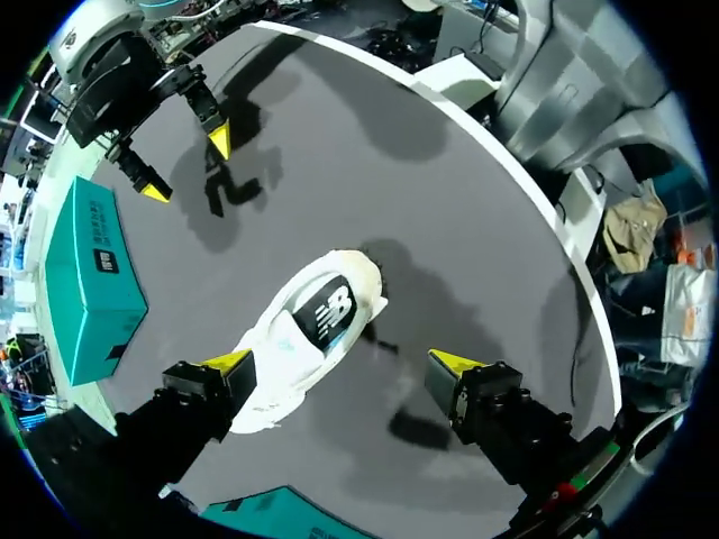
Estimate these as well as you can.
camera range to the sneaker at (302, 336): 0.202 metres.
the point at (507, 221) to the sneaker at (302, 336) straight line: 0.316 metres.
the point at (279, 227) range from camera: 0.309 metres.
